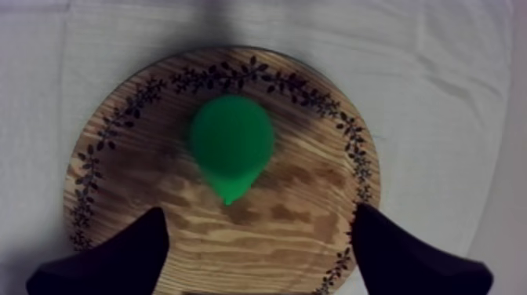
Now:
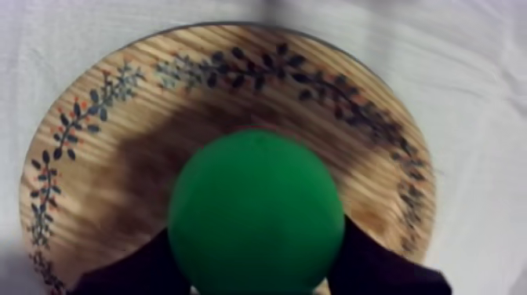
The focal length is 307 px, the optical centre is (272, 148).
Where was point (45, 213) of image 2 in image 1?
[87, 196]
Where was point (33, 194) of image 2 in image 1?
[77, 182]
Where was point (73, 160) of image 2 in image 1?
[113, 149]
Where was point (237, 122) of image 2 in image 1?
hidden
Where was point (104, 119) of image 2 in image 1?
[137, 117]
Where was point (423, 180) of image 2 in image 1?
[364, 141]
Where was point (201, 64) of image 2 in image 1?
[202, 74]
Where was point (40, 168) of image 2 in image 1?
[85, 159]
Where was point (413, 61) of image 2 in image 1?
[343, 58]
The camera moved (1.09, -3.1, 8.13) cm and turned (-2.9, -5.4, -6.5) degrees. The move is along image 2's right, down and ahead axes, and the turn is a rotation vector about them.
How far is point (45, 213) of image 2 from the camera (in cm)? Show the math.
Same point in image 1: (87, 196)
Lens distortion: too large to triangulate
Depth by eye: about 15.7 cm
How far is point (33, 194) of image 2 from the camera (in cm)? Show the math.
Same point in image 1: (77, 182)
Lens distortion: too large to triangulate
Depth by eye: about 15.1 cm
